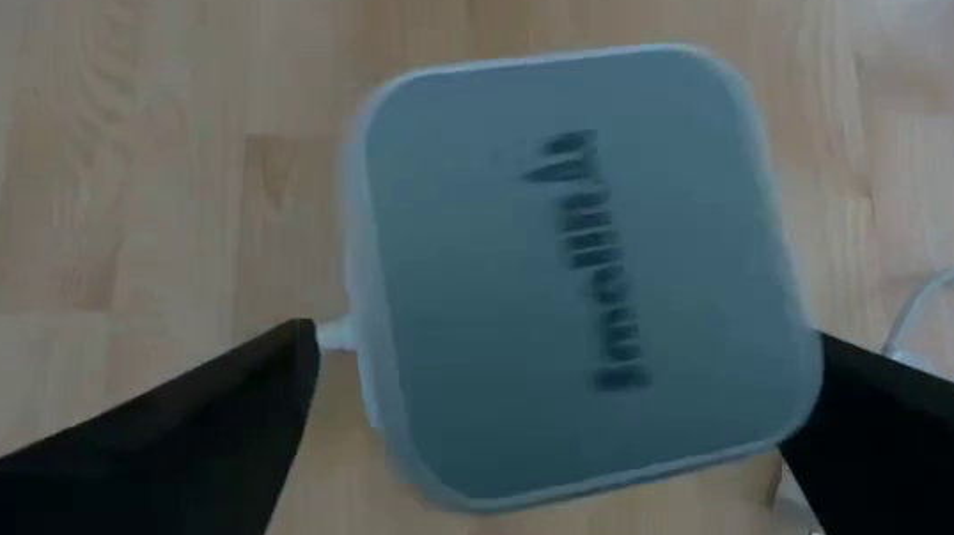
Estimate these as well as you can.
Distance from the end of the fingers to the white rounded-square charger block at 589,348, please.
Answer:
Around 41mm
